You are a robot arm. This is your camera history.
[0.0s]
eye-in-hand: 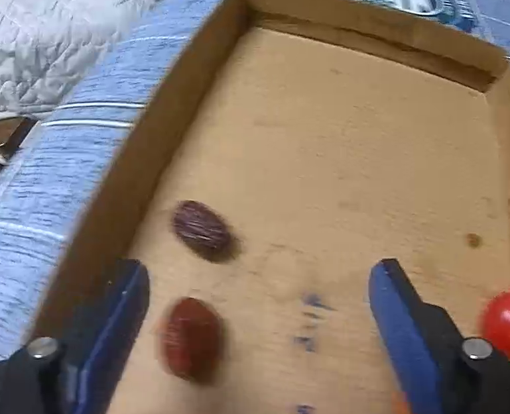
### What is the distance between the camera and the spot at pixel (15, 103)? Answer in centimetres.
53.4

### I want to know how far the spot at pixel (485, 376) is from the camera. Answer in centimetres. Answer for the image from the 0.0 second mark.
6.7

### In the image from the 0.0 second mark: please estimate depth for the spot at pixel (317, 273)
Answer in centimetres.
17.5

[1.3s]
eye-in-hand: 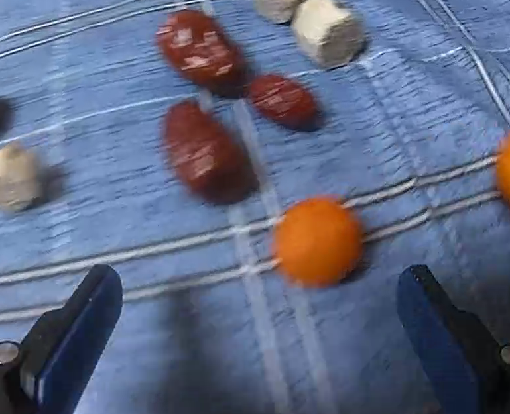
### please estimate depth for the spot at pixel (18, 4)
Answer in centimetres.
20.9

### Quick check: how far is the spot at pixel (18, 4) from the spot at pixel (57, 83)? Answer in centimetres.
9.3

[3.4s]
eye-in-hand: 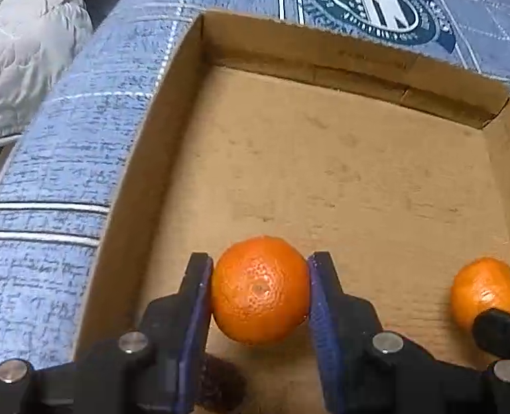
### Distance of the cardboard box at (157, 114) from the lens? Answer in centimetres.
16.3

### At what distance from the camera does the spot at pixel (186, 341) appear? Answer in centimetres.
8.3

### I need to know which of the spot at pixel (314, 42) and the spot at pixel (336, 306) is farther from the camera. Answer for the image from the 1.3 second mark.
spot at pixel (314, 42)

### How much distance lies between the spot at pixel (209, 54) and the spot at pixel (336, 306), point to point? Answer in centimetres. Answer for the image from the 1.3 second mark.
11.3

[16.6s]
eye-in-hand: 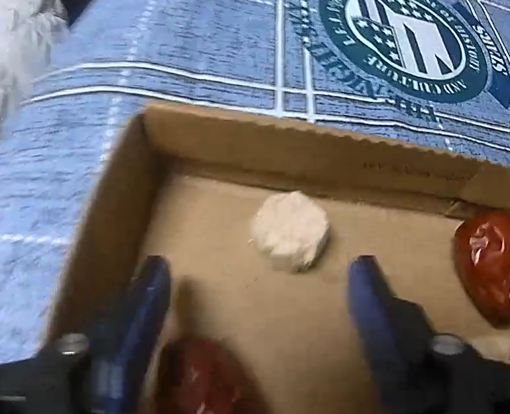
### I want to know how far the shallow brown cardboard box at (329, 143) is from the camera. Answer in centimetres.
13.1

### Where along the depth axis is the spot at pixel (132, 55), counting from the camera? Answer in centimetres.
17.1

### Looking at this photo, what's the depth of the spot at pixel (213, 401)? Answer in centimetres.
10.1

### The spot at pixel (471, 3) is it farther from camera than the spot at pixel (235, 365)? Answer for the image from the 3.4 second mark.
Yes

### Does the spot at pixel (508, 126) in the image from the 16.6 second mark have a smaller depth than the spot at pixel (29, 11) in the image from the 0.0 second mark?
Yes

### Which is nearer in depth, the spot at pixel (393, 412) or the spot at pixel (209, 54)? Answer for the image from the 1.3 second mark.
spot at pixel (393, 412)

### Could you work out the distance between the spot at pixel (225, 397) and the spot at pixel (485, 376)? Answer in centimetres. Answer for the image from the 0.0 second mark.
10.4

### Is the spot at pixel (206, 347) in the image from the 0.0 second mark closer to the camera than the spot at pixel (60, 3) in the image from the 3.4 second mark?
Yes

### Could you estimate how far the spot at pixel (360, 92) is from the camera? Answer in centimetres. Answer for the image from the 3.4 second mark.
22.9

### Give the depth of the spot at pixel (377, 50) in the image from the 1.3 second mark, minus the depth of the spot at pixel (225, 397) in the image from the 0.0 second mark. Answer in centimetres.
3.8

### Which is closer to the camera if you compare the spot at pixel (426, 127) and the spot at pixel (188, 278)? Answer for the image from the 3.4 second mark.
spot at pixel (188, 278)

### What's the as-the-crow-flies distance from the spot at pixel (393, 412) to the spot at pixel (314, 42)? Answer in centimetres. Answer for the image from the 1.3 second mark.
15.4

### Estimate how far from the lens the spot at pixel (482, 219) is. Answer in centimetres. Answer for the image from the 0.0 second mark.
19.9

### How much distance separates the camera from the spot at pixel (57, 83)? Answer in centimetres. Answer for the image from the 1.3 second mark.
18.0

